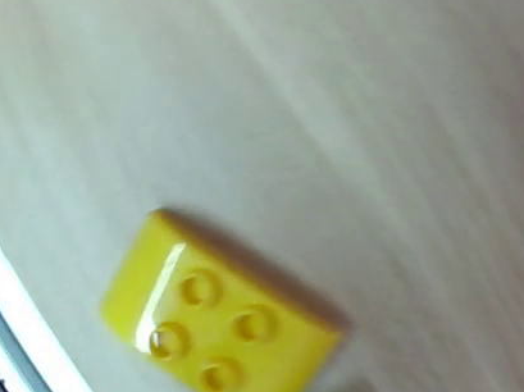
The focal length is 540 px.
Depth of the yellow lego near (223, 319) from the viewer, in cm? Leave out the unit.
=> 13.2
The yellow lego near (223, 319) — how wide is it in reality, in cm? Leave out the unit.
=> 4.0
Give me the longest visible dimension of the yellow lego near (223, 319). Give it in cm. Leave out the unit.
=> 5.9
